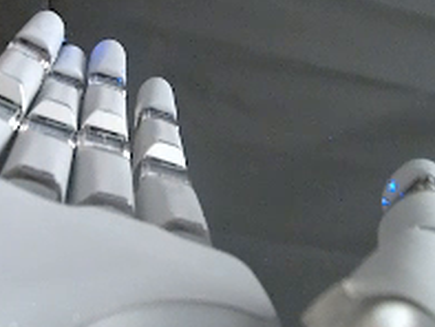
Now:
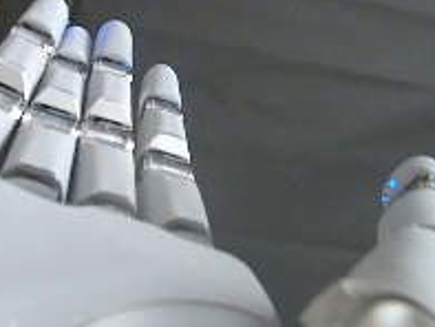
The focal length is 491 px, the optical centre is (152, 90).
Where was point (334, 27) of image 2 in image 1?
[321, 24]
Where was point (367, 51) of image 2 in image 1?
[353, 50]
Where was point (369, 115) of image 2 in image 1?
[352, 116]
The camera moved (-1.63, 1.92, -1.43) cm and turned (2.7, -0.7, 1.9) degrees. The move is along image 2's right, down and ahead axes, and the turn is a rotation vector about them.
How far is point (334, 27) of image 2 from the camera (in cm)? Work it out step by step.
In image 1: (321, 24)
Lens distortion: small, but non-square pixels can throw off triangulation
Depth by eye ≈ 60.7 cm
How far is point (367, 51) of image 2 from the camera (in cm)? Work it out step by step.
In image 1: (353, 50)
Lens distortion: small
Corrected for the turn = (353, 50) rotated by (-2.7, 0.7, -1.9) degrees = (358, 66)
Disparity in y = 66 - 51 = 15 px
Pixels from centre = 66 - 90 = -24 px
Depth = (focal length * move down - pixels from centre * move ahead) / disparity = (491 * 1.92 - (-24) * (-1.43)) / 15 = (942.72 - 34.32) / 15 = 908.4 / 15 = 60.6 cm
